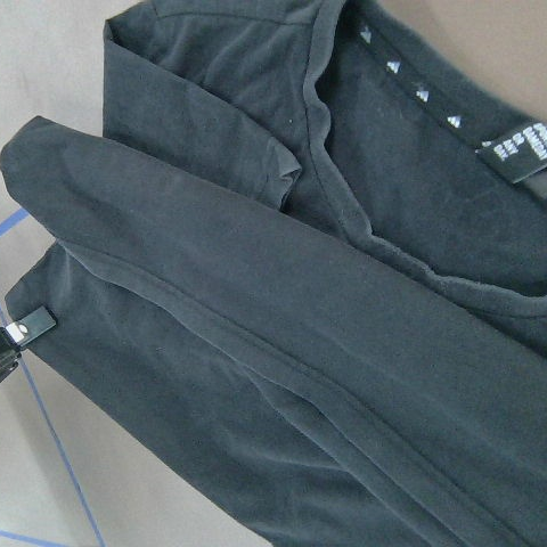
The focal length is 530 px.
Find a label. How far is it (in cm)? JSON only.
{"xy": [535, 147], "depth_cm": 22.3}
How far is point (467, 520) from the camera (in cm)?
28.3
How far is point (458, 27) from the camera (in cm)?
23.6
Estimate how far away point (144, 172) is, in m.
0.35
